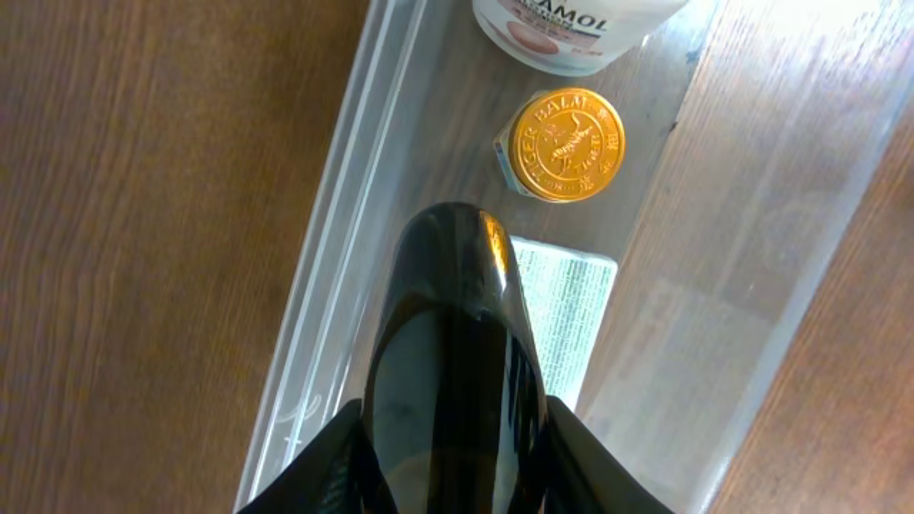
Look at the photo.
[INFO] width of the gold lid near (566, 152): 1.5 inches.
[INFO] the white bottle near (566, 36) distance to camera: 5.6 inches.
[INFO] camera range to the gold lid near (566, 152): 6.2 inches.
[INFO] estimated 3D distance, the gold lid near (566, 152) to the white bottle near (566, 36): 1.4 inches.
